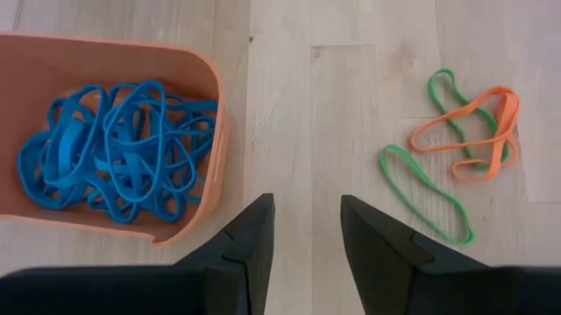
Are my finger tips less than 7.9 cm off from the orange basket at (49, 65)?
No.
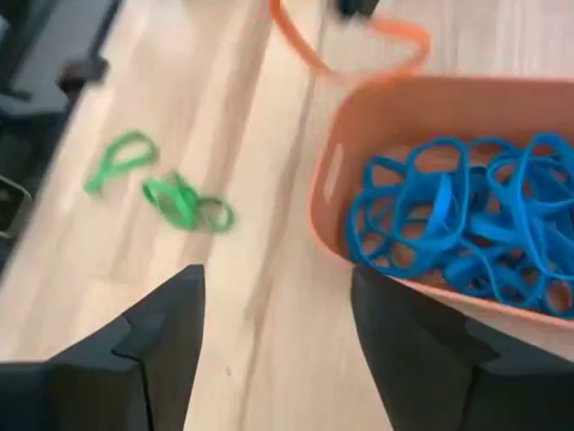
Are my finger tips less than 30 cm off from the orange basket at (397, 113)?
Yes.
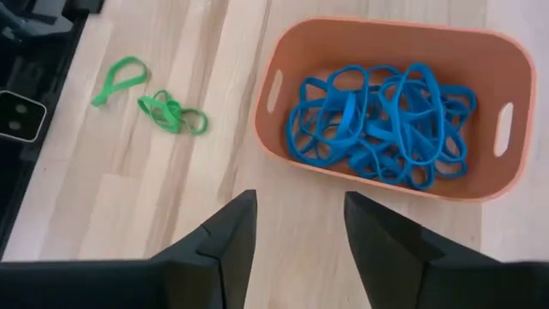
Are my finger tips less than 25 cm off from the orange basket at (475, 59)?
Yes.
